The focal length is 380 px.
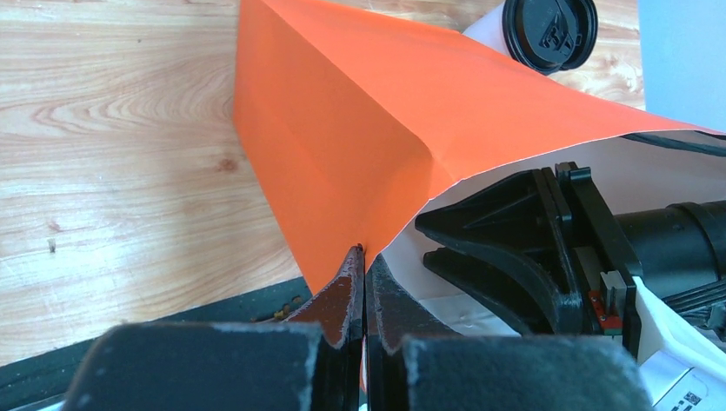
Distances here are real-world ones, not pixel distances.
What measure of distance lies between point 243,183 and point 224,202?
0.02 m

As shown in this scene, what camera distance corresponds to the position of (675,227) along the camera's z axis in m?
0.17

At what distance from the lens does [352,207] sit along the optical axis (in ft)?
0.48

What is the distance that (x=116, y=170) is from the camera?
292 millimetres

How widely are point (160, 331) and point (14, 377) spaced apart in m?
0.35

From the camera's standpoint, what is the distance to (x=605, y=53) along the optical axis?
62.5 cm

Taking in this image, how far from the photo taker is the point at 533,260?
176mm

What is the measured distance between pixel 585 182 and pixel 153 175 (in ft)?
1.01

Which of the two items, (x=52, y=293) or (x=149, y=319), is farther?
(x=149, y=319)

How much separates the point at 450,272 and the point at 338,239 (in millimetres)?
114

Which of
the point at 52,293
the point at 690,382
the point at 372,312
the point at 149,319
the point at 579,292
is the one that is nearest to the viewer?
the point at 372,312

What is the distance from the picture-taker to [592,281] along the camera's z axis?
0.526ft

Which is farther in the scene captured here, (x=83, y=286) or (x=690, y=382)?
(x=83, y=286)

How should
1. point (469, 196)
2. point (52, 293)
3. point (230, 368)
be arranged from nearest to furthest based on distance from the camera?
1. point (230, 368)
2. point (469, 196)
3. point (52, 293)

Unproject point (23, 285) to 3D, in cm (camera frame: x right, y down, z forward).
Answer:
(-24.1, 5.7, 26.7)

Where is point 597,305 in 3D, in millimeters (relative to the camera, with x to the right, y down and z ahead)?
(98, 42, 153)

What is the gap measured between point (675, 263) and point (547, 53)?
0.26 meters

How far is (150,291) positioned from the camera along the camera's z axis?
1.002ft

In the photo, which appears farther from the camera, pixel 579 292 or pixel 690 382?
pixel 579 292

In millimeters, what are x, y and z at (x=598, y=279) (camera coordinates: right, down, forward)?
(102, 32, 160)

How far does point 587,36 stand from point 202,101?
18.60 inches

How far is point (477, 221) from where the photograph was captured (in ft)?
0.71

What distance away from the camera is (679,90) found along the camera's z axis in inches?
27.05
